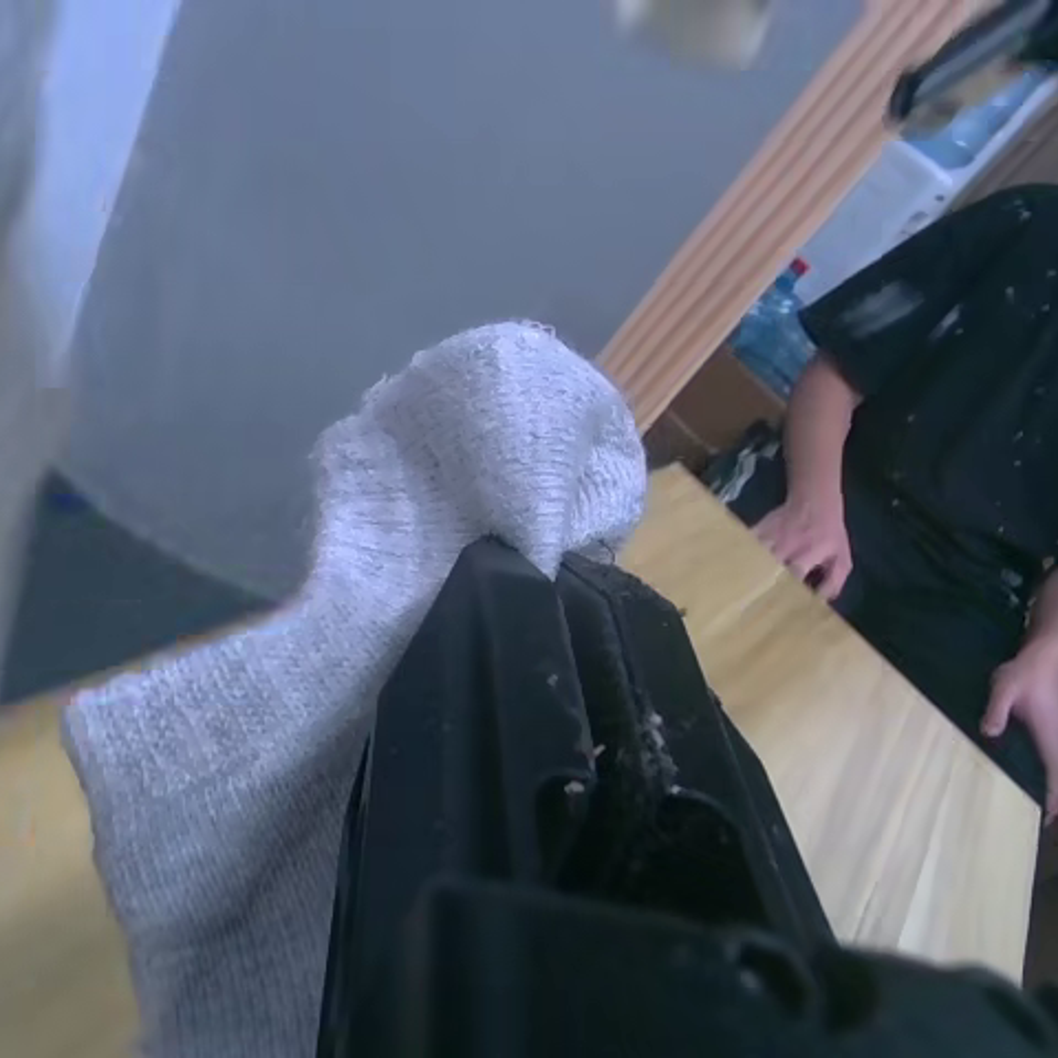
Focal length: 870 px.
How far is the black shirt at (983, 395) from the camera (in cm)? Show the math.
Actual span ≈ 39.7 cm
Opposite edges: (983, 201), (983, 567)
Span in the image = 567 - 201 = 366 px
Distance from the camera = focal length × actual span / span in the image = 870 × 39.7 / 366 = 94.4 cm
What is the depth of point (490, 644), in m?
0.070
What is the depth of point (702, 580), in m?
0.541
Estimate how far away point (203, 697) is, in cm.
9.1
